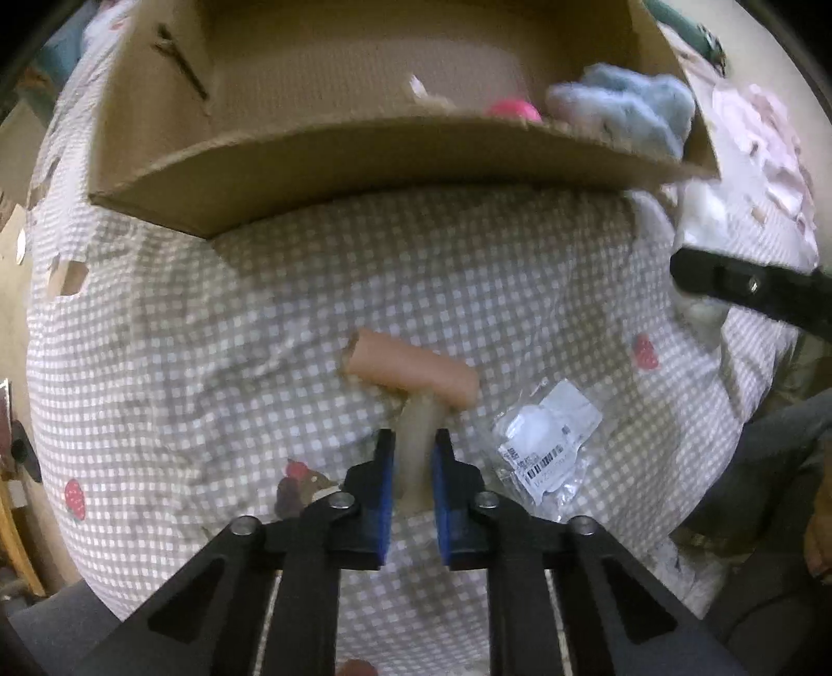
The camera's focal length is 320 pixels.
The maximum extent of the small tan roll is roughly 51mm.
To grasp the small tan roll, the gripper must open about 17mm.
The depth of the plastic packet at column 544, row 442 is 122mm.
The distance between the lens and the small tan roll is 115mm.
